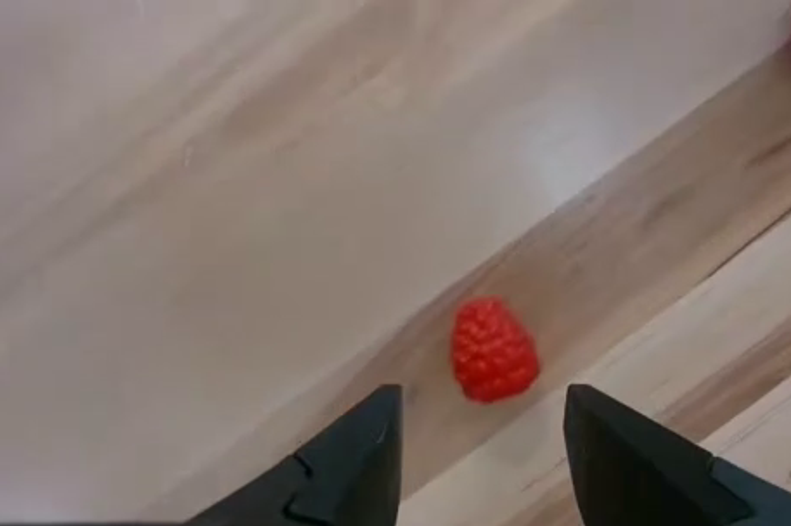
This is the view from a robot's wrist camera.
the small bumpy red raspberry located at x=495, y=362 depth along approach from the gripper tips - 1.4 inches
